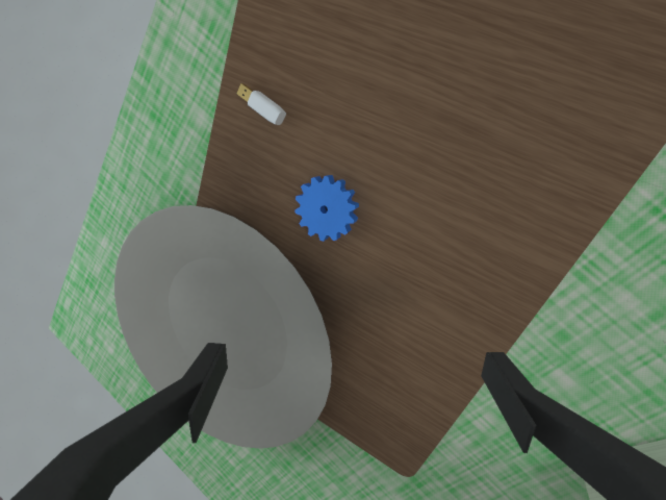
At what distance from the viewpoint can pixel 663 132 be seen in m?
0.18

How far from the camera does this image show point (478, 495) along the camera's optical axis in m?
0.29

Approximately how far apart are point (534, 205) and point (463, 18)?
0.12m

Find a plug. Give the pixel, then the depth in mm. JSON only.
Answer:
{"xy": [262, 104], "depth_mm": 252}

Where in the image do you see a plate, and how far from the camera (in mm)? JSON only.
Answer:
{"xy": [234, 303], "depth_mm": 326}

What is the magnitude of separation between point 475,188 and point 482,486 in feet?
0.78

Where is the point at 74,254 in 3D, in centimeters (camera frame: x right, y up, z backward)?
(-29.5, -0.5, -40.6)

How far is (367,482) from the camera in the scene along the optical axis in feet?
1.09

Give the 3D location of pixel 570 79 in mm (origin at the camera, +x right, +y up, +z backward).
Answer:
(128, 92, -192)

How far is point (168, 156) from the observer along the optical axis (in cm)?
31.4

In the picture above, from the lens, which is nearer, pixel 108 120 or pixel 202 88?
pixel 202 88

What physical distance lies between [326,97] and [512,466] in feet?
1.00

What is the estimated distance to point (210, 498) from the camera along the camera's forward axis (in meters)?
0.44

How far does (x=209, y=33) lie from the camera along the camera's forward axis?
0.27 meters

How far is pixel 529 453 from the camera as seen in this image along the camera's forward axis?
0.26 metres

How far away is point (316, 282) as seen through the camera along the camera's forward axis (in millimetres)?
290

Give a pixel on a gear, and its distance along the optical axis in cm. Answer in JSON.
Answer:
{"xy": [334, 204], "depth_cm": 25.5}

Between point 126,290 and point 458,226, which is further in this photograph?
point 126,290

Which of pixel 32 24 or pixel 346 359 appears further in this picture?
pixel 32 24

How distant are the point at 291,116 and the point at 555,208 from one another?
18.3 centimetres
